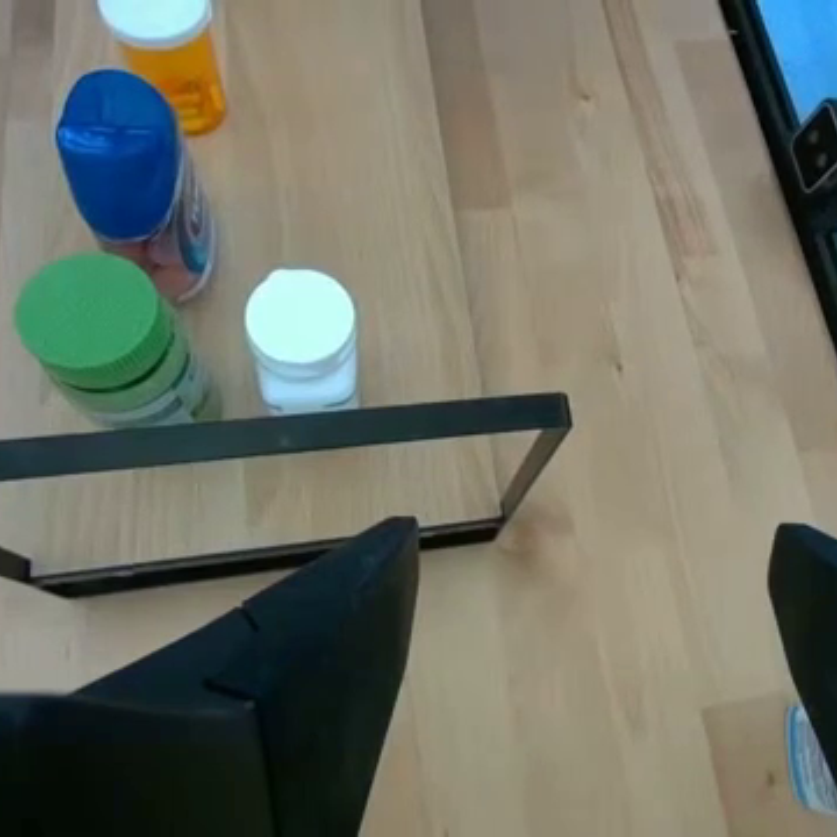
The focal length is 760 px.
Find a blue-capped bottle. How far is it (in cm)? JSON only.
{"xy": [122, 152], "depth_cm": 27.7}
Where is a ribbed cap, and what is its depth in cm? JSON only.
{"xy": [96, 324], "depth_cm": 24.9}
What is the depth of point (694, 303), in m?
0.468
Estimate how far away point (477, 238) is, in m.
0.454
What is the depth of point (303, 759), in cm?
6.6
